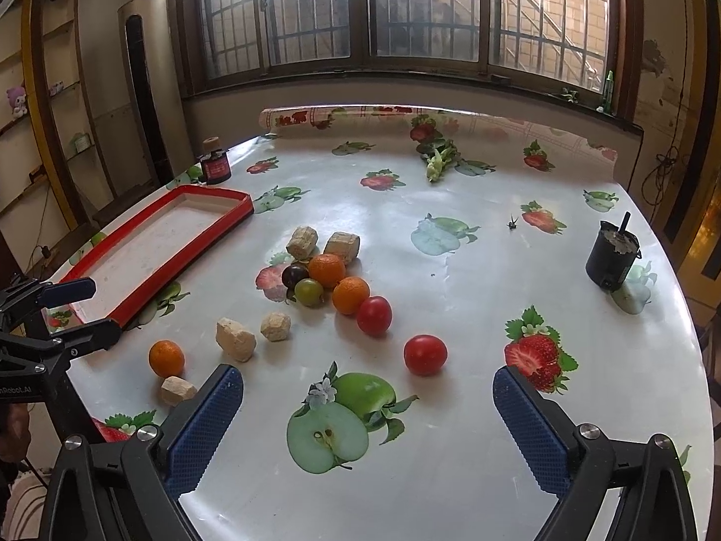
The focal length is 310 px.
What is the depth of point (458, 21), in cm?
107.3
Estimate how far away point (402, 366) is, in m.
0.243
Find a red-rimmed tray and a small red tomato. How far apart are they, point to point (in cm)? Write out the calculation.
Red-rimmed tray: at (190, 217), depth ≈ 44.4 cm
Small red tomato: at (423, 350), depth ≈ 22.6 cm
Offset in the image plane ≈ 37.0 cm
Depth offset = 44.4 - 22.6 = 21.8 cm
Straight-line distance = √(offset in the image plane² + depth offset²) = √(37.0² + 21.8²) = 42.9 cm
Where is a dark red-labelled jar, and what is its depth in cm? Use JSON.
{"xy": [215, 165], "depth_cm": 53.0}
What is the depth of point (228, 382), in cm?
9.4
